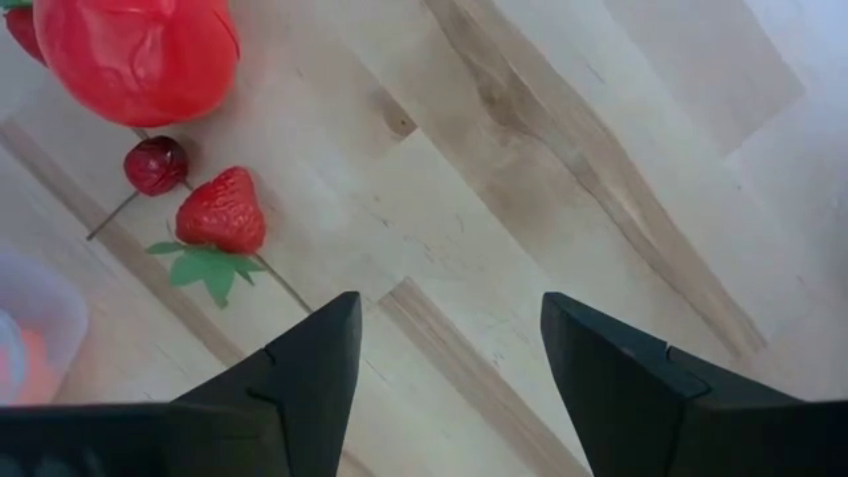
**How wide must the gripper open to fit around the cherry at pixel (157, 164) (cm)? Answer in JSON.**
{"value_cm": 2.2}

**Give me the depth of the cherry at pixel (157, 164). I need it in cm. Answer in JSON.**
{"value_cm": 15.9}

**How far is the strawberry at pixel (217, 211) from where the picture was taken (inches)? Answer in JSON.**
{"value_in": 6.0}

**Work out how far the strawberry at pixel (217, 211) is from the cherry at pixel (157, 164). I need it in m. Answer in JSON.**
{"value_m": 0.032}

